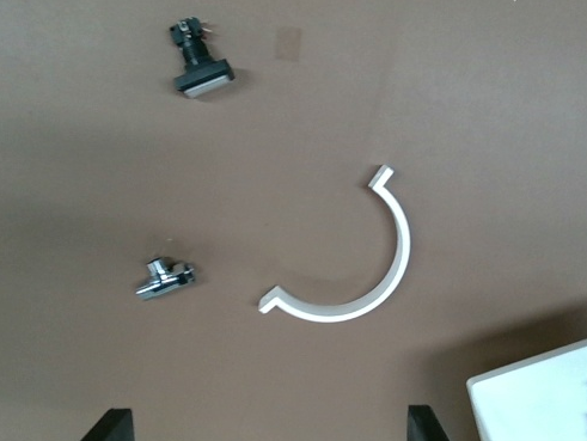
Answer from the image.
What is the depth value of the surface at (405, 356)? Reply in plain English.

The distance from the camera to the surface at (405, 356) is 52 cm.

What is the depth value of the surface at (42, 433)? Reply in plain English.

The distance from the camera to the surface at (42, 433) is 53 cm.

What is the depth value of the surface at (298, 210)? Reply in plain English.

The distance from the camera to the surface at (298, 210) is 47 cm.

What is the depth value of the surface at (436, 329)? Reply in plain English.

The distance from the camera to the surface at (436, 329) is 51 cm.

